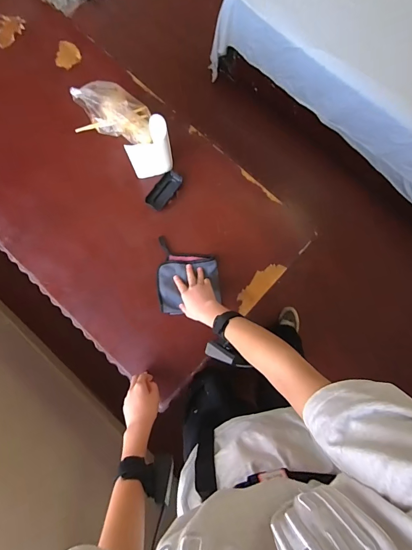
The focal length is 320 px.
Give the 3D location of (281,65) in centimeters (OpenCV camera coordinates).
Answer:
(34.3, -94.5, 137.8)

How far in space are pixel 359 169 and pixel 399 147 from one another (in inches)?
7.62

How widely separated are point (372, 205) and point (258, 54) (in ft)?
2.923

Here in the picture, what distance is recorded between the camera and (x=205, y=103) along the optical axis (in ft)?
5.642

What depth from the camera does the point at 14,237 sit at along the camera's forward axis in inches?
32.15

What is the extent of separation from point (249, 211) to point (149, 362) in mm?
461

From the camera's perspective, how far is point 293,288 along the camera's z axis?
6.093ft

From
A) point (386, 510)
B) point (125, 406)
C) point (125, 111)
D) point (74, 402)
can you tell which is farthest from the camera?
point (74, 402)

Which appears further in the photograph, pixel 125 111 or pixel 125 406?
pixel 125 111

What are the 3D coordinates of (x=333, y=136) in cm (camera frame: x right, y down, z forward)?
(61.1, -66.6, 147.4)

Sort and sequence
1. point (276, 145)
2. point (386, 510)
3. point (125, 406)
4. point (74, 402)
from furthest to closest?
1. point (276, 145)
2. point (74, 402)
3. point (125, 406)
4. point (386, 510)

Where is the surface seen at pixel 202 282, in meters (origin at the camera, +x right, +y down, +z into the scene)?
(-0.008, 0.017, 0.736)

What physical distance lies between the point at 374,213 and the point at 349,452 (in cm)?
149.3

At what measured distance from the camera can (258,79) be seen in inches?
59.35

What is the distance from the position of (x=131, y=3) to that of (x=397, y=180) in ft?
5.864

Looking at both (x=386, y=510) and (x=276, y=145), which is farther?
(x=276, y=145)

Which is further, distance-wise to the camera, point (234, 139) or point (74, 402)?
point (234, 139)

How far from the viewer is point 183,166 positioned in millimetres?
829

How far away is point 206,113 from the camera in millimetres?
1735

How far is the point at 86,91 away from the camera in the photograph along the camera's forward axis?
28.01 inches

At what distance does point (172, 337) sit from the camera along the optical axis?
805 mm

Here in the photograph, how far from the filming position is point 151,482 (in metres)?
0.536

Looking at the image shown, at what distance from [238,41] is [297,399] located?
5.253 feet
